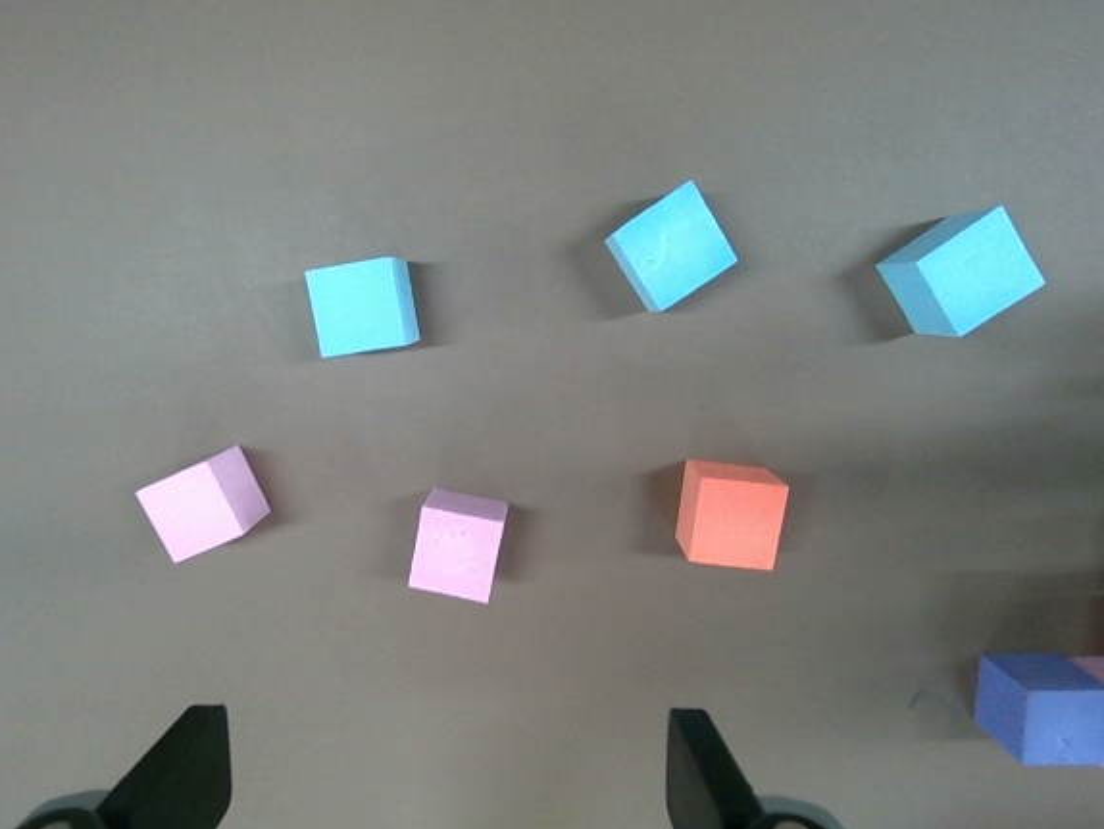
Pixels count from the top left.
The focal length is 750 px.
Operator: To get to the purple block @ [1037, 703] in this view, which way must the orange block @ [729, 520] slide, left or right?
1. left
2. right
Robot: 2
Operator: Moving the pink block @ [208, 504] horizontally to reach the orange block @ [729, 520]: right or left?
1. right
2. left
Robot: 1
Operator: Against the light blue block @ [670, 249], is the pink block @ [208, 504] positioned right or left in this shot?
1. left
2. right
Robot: 1
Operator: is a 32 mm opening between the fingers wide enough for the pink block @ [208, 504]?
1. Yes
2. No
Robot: 2
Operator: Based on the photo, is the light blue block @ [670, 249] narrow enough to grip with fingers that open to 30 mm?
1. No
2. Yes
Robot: 1
